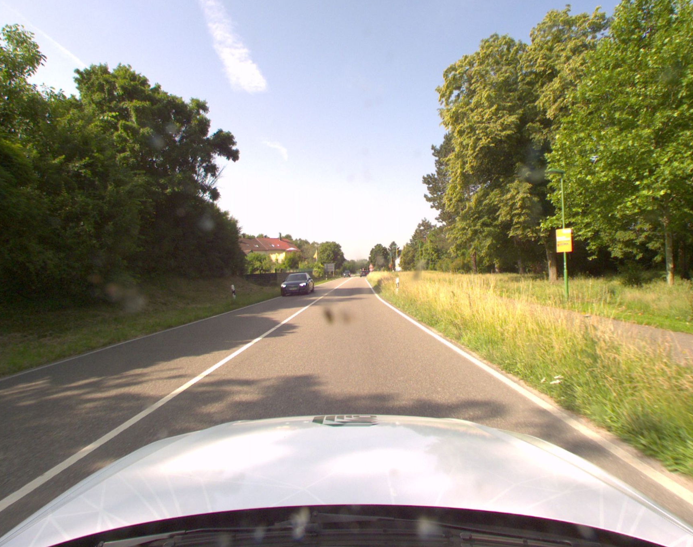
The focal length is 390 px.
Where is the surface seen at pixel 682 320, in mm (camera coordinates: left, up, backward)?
(-8310, -1141, -9906)

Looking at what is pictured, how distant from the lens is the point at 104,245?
567 inches

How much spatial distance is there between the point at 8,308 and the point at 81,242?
2.90 m

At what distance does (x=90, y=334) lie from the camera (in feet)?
36.4

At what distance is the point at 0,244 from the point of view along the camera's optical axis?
1150 centimetres

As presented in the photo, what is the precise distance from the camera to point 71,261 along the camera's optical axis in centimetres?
1297

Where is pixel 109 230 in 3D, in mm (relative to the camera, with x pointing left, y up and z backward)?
(8376, 1496, -13647)

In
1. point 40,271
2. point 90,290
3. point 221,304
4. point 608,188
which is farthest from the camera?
point 221,304

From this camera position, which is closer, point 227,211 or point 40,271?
point 40,271

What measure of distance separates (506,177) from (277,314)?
77.7 feet

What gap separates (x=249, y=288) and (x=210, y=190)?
1038 centimetres

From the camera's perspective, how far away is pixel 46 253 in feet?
39.3

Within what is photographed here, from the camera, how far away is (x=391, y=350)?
7.27 m

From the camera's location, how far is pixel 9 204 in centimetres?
1002

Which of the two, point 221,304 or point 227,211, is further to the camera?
point 227,211

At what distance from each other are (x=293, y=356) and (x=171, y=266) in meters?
19.7

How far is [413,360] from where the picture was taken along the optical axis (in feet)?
21.5

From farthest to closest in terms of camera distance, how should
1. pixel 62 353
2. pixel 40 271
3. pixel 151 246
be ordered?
pixel 151 246 > pixel 40 271 > pixel 62 353

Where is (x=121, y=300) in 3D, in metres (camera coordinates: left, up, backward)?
(9.49, -1.11, -16.34)

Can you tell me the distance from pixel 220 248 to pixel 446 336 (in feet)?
72.9

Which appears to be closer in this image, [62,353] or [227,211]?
[62,353]

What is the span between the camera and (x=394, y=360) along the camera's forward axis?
21.2 ft

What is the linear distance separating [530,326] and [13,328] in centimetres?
1320
